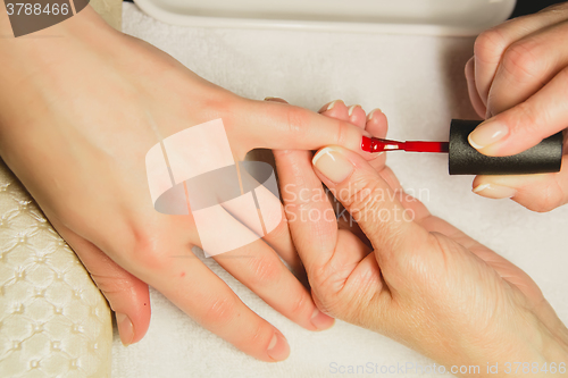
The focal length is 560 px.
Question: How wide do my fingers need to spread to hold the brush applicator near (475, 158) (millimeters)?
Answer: about 17 millimeters

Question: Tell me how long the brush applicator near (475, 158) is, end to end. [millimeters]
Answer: about 65 millimeters

